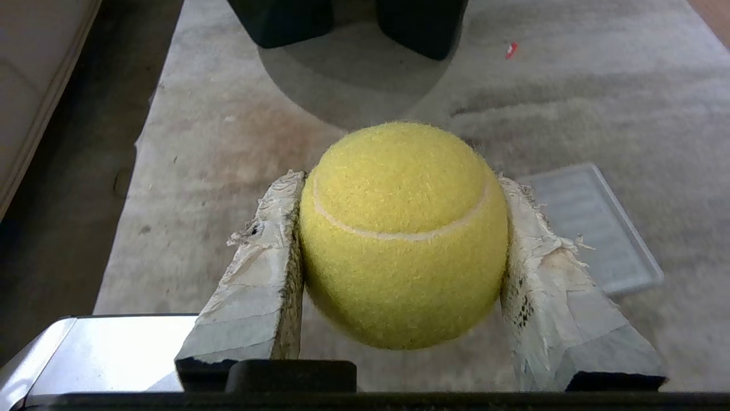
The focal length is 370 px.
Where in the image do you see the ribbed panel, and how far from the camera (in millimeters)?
[593, 228], 715 millimeters

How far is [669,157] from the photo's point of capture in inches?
30.48

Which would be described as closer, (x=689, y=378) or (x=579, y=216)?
(x=689, y=378)

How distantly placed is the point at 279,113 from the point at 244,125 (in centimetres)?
9.3

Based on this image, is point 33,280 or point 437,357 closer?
point 437,357

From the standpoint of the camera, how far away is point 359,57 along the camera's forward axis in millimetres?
1010

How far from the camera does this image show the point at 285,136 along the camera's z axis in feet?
2.958

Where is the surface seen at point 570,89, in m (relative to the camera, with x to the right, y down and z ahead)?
(0.503, -0.288, 0.886)

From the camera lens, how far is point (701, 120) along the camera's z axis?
81.2 centimetres

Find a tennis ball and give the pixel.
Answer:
(402, 234)

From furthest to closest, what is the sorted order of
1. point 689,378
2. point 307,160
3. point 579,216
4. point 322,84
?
point 322,84
point 307,160
point 579,216
point 689,378

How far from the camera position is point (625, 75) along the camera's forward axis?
2.927 ft

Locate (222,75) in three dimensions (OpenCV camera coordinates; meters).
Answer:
(-0.400, -0.374, 1.030)

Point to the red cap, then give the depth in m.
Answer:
(511, 51), 0.966 m

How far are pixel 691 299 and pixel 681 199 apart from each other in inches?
8.17

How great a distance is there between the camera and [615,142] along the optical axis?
80.4 centimetres

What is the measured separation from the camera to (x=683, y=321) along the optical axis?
62.5cm

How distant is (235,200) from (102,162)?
396mm

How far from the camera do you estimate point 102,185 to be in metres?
0.890

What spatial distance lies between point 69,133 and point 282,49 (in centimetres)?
61.8
